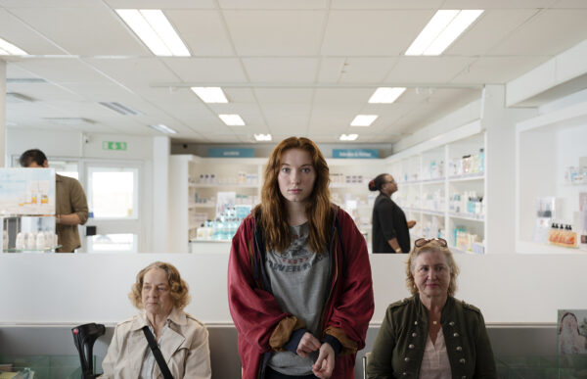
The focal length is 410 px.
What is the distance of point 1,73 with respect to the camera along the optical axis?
12.8ft

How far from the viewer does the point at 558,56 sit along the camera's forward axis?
3.59 meters

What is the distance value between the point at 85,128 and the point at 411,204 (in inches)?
254

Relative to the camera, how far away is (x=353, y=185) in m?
9.35

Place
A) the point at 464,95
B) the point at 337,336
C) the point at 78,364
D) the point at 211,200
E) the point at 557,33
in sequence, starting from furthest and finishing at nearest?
1. the point at 211,200
2. the point at 464,95
3. the point at 557,33
4. the point at 78,364
5. the point at 337,336

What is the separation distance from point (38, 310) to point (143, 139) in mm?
6940

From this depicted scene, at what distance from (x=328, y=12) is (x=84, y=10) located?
1.67 metres

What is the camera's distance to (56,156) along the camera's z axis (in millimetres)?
8383

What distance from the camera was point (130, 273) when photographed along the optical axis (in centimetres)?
260

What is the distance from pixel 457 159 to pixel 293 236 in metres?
4.79

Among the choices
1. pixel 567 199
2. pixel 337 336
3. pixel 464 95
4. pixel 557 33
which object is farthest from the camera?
pixel 464 95

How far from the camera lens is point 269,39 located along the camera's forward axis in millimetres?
3293

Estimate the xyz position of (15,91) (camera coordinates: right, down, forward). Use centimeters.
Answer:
(-353, -124, 519)

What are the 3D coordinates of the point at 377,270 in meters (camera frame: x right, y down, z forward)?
(0.52, 0.51, 2.55)

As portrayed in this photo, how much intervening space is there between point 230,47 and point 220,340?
93.4 inches

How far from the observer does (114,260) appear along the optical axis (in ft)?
8.53

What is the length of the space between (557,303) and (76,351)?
114 inches

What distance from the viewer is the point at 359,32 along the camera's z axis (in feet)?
10.3

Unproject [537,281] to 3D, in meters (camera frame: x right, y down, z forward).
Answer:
(1.53, 0.58, 2.56)

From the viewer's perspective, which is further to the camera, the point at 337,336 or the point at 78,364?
the point at 78,364

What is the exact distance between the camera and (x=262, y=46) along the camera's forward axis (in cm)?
346

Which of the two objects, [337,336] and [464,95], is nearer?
[337,336]

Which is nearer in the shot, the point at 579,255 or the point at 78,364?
the point at 78,364
